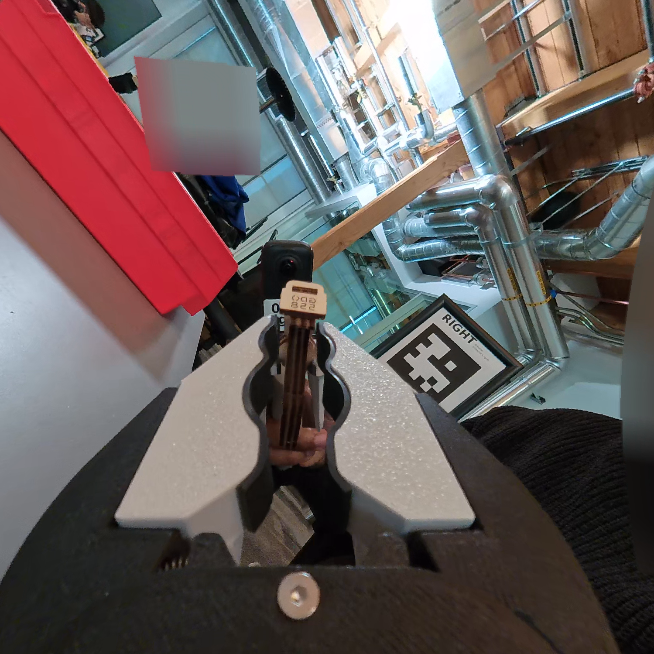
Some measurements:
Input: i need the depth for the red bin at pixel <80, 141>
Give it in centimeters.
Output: I'd estimate 32.4 centimeters.
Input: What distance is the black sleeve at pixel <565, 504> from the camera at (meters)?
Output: Close to 0.263 meters.
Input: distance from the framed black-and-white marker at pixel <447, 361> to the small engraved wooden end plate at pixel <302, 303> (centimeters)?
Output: About 76.8 centimeters.
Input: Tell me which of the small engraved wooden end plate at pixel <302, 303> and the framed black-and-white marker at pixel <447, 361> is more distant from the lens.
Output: That would be the framed black-and-white marker.
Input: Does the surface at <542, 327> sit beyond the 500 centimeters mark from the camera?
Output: No
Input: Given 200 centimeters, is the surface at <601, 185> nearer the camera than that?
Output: No
